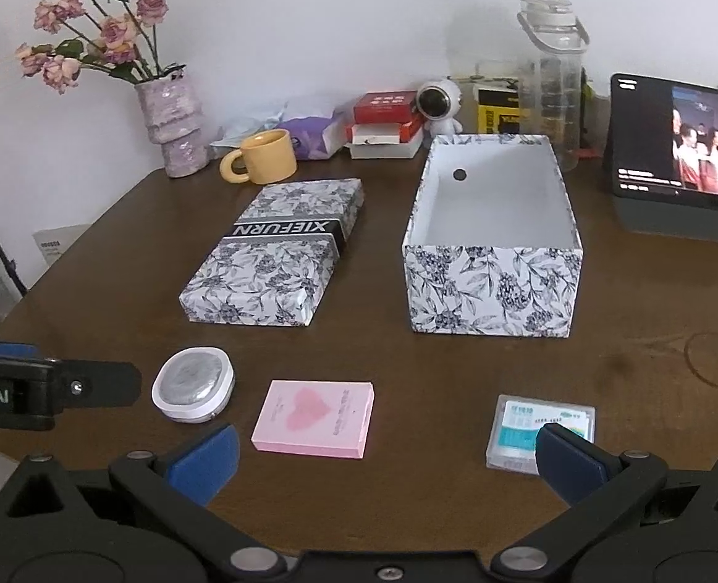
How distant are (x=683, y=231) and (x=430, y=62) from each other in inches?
20.96

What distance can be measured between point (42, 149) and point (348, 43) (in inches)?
39.71

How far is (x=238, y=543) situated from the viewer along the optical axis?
0.192ft

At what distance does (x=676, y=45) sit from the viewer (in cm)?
59.9

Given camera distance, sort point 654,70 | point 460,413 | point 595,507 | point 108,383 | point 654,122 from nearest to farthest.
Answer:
point 595,507
point 108,383
point 460,413
point 654,122
point 654,70

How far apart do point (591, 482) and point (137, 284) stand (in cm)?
65.6

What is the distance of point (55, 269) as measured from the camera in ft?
2.41

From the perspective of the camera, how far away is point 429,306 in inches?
16.41

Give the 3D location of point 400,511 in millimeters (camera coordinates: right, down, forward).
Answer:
(28, 159, 305)

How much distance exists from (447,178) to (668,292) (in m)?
0.33

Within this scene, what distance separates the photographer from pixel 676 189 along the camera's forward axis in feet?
1.79

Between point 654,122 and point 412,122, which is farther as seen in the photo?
point 412,122

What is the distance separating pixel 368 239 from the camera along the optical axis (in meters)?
0.59

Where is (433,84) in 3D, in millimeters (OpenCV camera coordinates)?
(125, -365, 742)

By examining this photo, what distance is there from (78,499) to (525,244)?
0.51 meters

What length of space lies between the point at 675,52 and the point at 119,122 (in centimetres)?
125.2

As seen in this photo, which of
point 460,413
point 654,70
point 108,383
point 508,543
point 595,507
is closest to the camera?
point 595,507

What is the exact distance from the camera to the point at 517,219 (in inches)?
21.40

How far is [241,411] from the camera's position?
15.95 inches

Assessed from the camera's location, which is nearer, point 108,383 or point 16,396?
point 16,396

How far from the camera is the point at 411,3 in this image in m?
0.71

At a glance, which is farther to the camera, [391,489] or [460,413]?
[460,413]

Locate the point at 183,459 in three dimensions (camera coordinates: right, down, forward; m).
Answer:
(-0.039, 0.036, 0.090)
